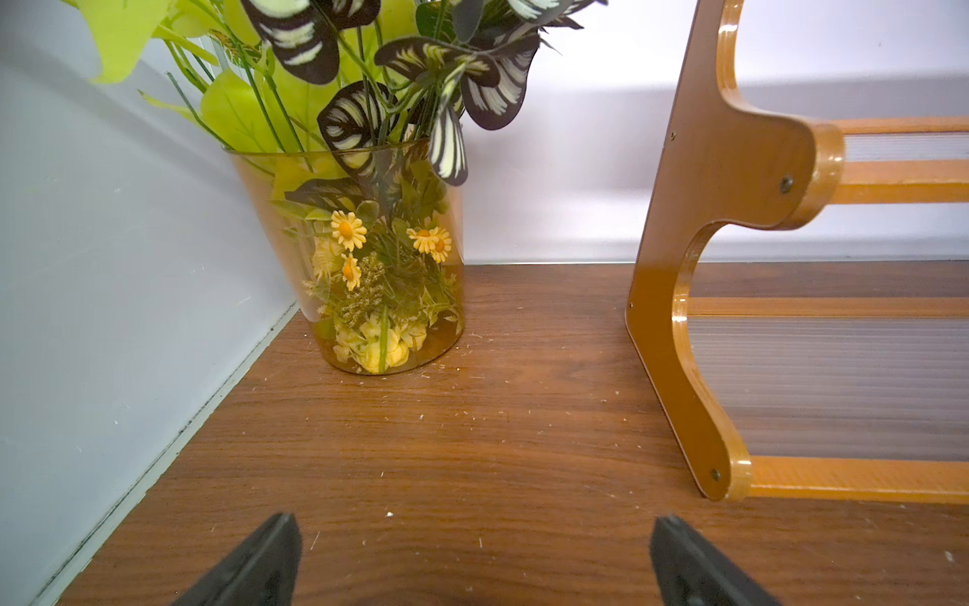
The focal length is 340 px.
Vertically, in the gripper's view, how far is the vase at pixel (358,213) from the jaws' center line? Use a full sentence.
The gripper-frame vertical offset from the gripper line to the vase at pixel (358,213) comes out to 50 millimeters up.
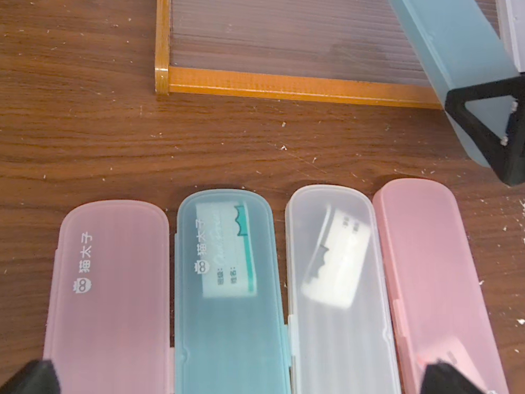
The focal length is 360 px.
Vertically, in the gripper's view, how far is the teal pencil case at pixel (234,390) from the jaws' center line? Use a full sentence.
The gripper-frame vertical offset from the gripper line to the teal pencil case at pixel (234,390) comes out to 134 millimeters down.
